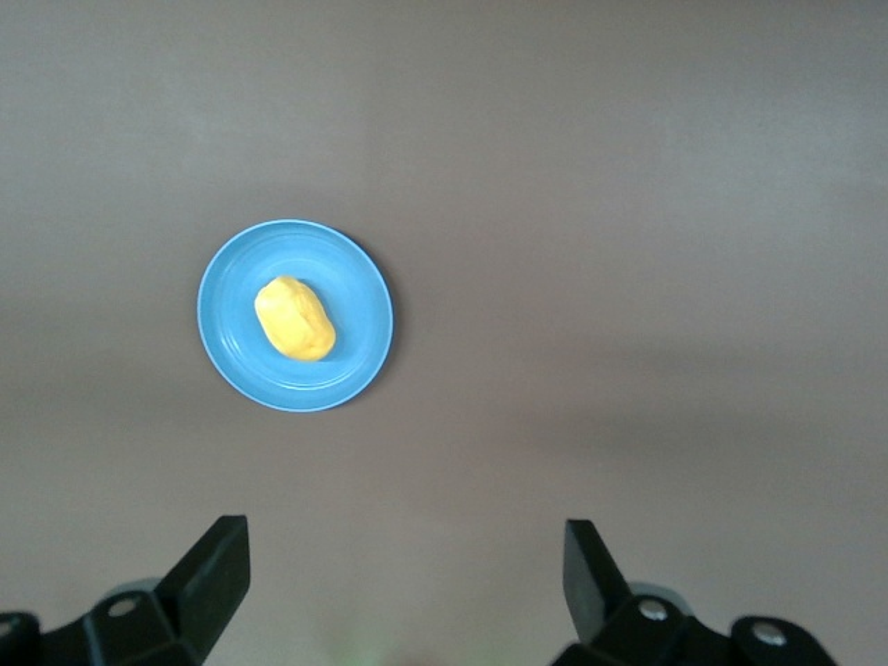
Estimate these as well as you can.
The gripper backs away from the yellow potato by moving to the right.
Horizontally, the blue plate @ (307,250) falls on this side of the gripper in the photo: left
